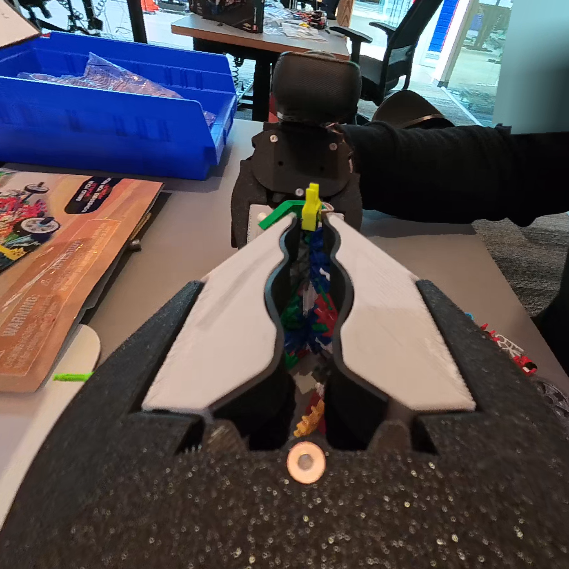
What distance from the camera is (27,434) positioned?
21.5 centimetres

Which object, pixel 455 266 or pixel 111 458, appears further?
pixel 455 266

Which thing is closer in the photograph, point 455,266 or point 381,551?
point 381,551

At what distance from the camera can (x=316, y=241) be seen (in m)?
0.146

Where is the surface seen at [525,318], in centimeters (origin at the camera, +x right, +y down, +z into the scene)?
(23.7, 3.3, 30.7)

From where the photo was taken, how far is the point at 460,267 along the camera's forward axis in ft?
1.151

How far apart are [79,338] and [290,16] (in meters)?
2.069

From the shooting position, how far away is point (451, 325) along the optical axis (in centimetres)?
7.8

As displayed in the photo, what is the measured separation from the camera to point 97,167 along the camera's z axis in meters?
0.411

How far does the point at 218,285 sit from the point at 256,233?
140 mm

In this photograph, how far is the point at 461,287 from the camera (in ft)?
1.084

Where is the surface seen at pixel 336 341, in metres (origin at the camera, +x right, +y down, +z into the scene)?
(0.013, 0.013, 0.078)

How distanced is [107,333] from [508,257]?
182.1 centimetres

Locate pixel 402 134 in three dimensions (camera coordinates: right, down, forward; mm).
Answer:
(129, -163, 331)

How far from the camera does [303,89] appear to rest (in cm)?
15.5

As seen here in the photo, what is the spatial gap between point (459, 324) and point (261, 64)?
1.676m

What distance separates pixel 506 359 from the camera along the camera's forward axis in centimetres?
7.0

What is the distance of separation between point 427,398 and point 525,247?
6.665 feet

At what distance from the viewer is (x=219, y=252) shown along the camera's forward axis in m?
0.335

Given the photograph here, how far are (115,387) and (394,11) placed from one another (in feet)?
20.430
